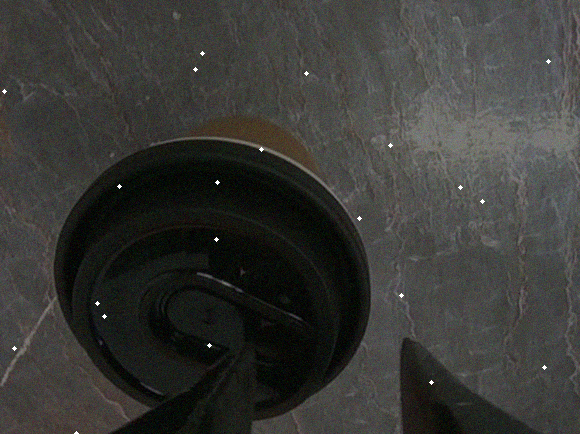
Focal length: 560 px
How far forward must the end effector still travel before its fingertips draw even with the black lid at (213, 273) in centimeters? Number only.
1.2
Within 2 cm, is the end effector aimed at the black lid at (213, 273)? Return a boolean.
false
